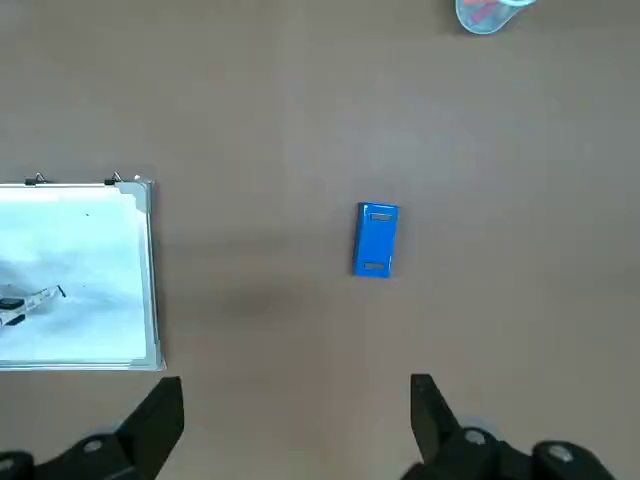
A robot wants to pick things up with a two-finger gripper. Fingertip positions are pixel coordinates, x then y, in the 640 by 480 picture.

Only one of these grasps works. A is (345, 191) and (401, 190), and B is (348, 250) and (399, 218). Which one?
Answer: B

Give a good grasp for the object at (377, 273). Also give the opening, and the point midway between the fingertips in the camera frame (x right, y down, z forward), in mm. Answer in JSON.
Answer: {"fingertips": [[349, 236], [398, 241]], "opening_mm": 75, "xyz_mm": [79, -4, 587]}

